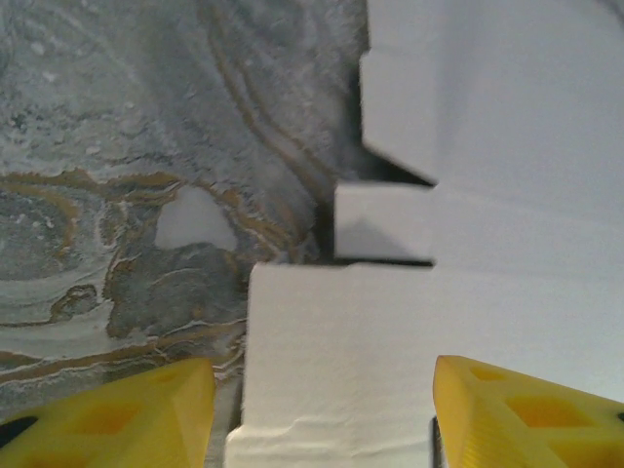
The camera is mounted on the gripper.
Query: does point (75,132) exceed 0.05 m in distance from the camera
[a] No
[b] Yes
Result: b
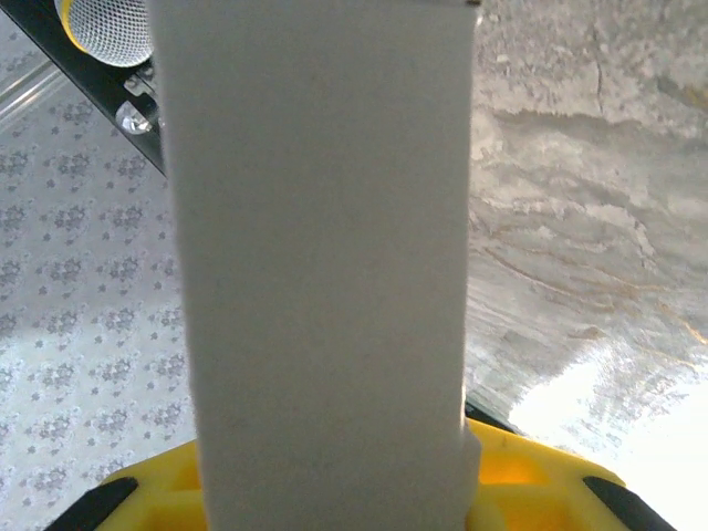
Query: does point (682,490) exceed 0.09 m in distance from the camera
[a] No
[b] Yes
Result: b
